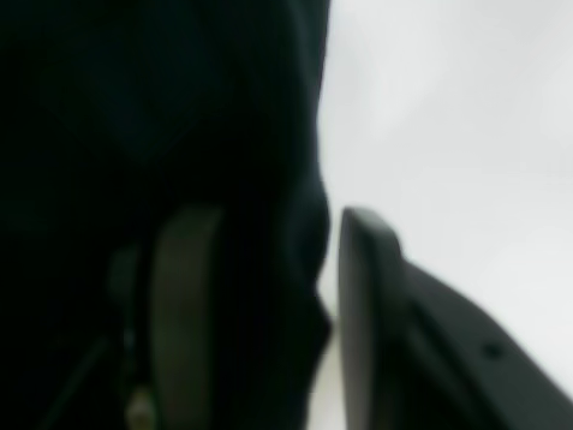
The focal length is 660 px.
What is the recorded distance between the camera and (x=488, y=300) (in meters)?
0.150

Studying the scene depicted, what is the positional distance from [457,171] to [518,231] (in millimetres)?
19

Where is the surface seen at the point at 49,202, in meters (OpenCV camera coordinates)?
(-0.046, -0.002, 0.129)

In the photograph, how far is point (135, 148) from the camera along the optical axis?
0.126 metres

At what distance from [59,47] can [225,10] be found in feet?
0.105

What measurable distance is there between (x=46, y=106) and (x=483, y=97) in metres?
0.090

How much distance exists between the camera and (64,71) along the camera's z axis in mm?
126

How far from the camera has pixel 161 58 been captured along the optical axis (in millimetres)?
123

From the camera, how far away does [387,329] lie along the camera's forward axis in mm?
86

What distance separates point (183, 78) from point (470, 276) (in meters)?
0.077

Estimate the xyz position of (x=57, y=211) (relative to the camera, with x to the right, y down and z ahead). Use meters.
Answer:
(-0.045, 0.000, 0.129)

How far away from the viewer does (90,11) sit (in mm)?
124

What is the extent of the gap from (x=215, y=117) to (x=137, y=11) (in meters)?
0.023

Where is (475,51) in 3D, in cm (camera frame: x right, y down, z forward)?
(4.0, -3.5, 14.6)

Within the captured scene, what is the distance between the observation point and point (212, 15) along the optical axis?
120 millimetres

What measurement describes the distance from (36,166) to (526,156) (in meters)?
0.103

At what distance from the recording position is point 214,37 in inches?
4.74

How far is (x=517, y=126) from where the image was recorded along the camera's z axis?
147mm
